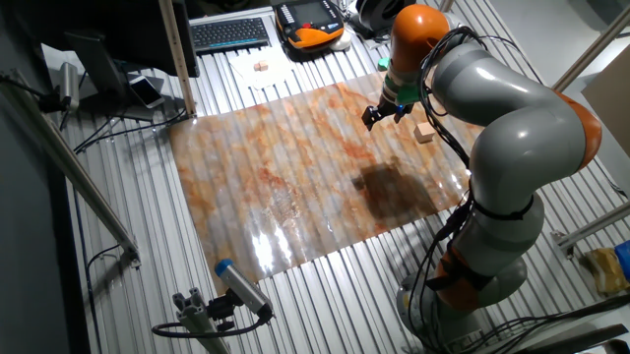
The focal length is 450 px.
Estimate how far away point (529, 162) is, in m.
0.700
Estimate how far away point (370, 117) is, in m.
1.253
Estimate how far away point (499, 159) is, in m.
0.711
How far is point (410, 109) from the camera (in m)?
1.294
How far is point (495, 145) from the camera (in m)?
0.718
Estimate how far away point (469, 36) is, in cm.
97.5
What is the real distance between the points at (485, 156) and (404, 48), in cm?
37.5
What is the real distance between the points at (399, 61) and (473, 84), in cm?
25.5
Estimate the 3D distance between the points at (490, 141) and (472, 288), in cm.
35.9
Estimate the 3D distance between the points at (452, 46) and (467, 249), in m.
0.453
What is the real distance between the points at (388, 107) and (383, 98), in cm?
2.8
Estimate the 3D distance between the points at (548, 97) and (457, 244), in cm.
34.5
